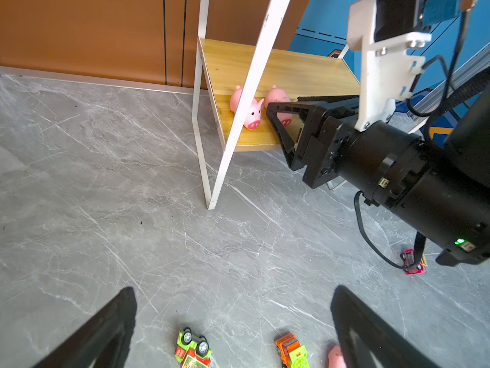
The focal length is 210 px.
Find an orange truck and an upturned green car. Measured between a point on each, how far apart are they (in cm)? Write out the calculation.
Orange truck: pixel (291, 352), depth ~ 27.0 cm
Upturned green car: pixel (192, 347), depth ~ 24.9 cm
Difference across the image ~ 12.7 cm
Depth difference = 27.0 - 24.9 = 2.1 cm
Straight-line distance = sqrt(difference across the image**2 + depth difference**2) = sqrt(12.7**2 + 2.1**2) = 12.9 cm
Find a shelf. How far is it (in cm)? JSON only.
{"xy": [299, 69], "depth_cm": 35.3}
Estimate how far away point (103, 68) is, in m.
0.453
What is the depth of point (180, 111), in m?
0.454
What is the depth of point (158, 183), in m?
0.364
